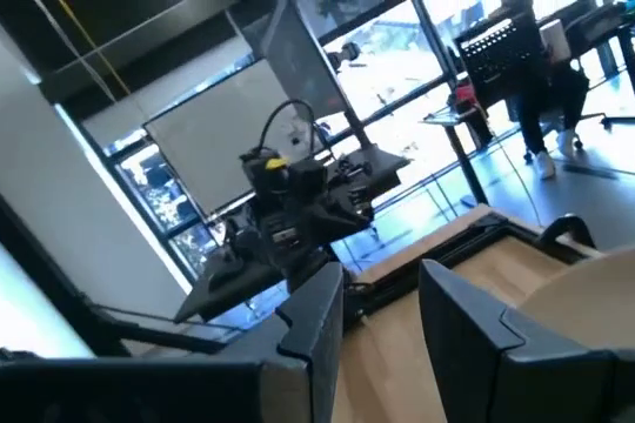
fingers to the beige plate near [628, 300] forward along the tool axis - 98 mm
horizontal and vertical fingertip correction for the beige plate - Right by 160 mm / down by 73 mm
